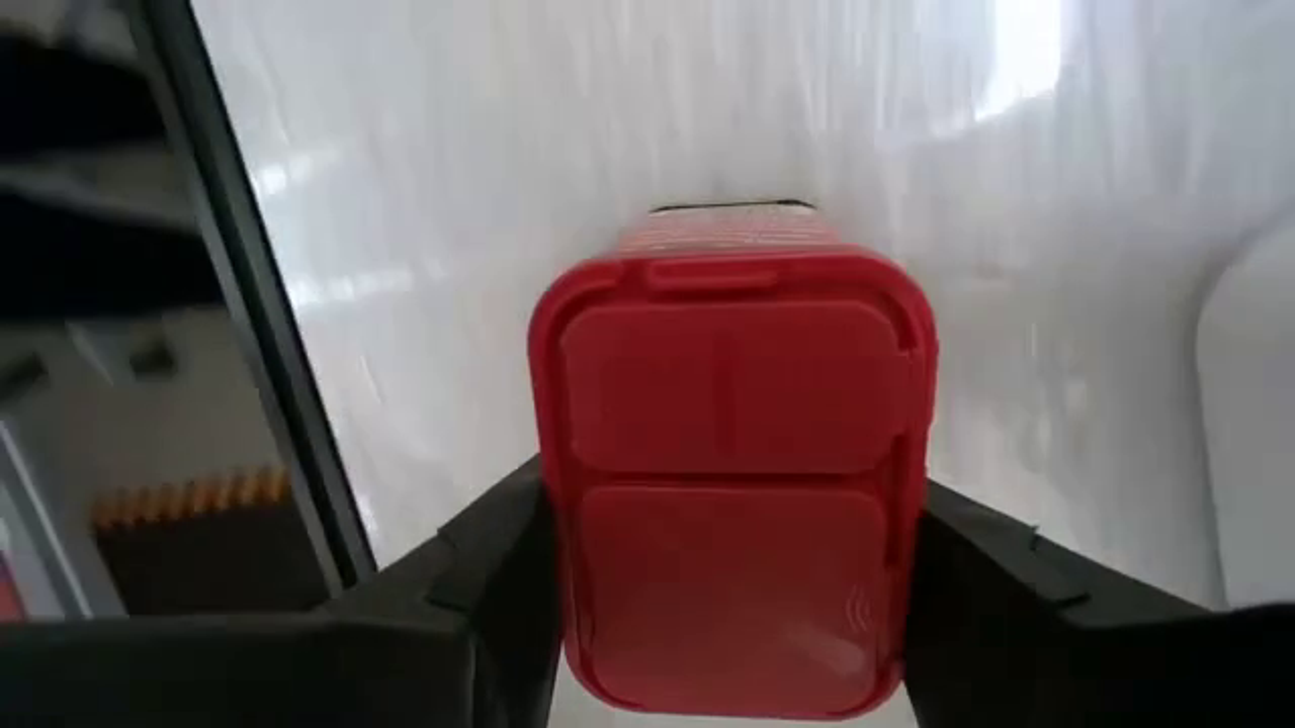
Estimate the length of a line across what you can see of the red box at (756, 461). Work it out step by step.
Actual span ≈ 4.6 cm
Opposite edges: (543, 461), (923, 461)
Span in pixels = 923 − 543 = 380 px
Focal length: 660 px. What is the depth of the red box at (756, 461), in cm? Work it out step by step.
Depth = focal length × actual span ÷ span in pixels = 660 × 4.6 ÷ 380 = 8.0 cm
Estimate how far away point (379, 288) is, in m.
0.181
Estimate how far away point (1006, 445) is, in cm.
15.5
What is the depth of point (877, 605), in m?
0.081
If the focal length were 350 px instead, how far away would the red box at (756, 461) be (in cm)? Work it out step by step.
Depth = focal length × actual span ÷ span in pixels = 350 × 4.6 ÷ 380 = 4.2 cm
